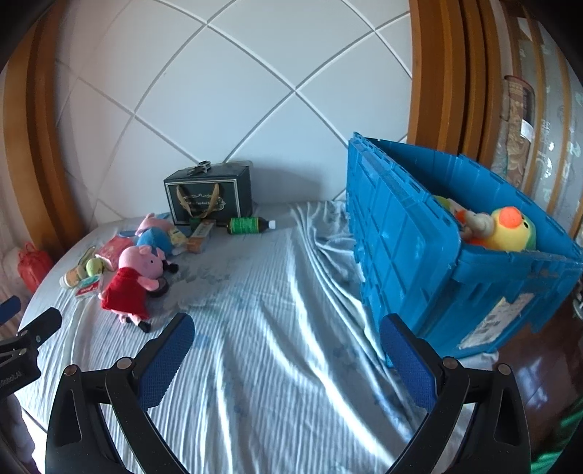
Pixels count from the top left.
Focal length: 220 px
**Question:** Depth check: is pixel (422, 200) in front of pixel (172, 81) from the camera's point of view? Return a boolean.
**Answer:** true

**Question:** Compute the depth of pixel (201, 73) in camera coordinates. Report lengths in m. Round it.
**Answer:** 0.54 m

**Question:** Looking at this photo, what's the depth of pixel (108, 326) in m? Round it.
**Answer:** 0.38 m

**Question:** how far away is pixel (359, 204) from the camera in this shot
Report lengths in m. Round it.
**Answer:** 0.45 m

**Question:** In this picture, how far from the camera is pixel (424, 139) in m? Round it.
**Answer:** 0.63 m

